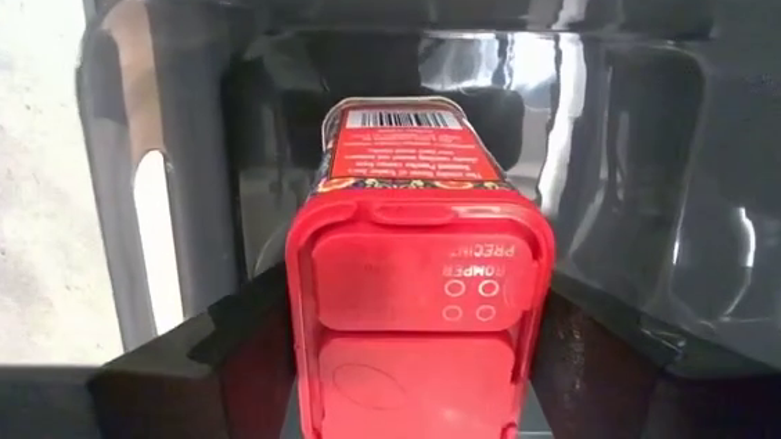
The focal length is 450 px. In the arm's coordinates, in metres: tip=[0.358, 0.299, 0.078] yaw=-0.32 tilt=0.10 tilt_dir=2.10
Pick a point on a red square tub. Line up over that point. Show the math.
Red square tub: at (411, 288)
Going straight down, the gripper lands at: (408, 271)
Offset right in the picture ≈ 0.000 m
Offset up in the picture ≈ 0.012 m (measured parallel to the ground, though from here the point appears below the landing spot)
Picture right, in the arm's axes = (cos(yaw), sin(yaw)) = (cos(-0.32), sin(-0.32)) = (0.949, -0.315)
Picture up, in the arm's axes = (-sin(yaw), cos(yaw)) = (0.315, 0.949)
Move = offset right × picture right + offset up × picture up = 0.000 × (0.949, -0.315) + 0.012 × (0.315, 0.949) = (0.004, 0.011) m
New position = tip + move = (0.358, 0.299) + (0.004, 0.011) = (0.362, 0.310) m
Length of the move = √(0.004² + 0.011²) = 0.012 m
Lined up to begin with (within 0.02 m)? 0.012 < 0.02, so yes
